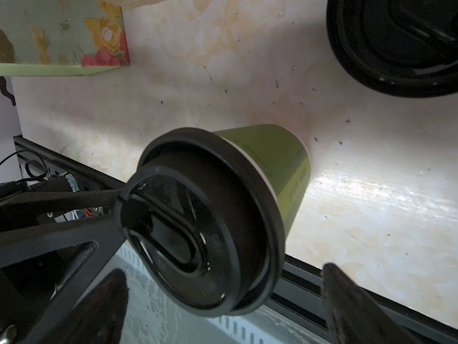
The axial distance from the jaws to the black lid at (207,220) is 9 mm.
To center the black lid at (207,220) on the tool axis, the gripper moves 8 mm to the left and 21 mm up.
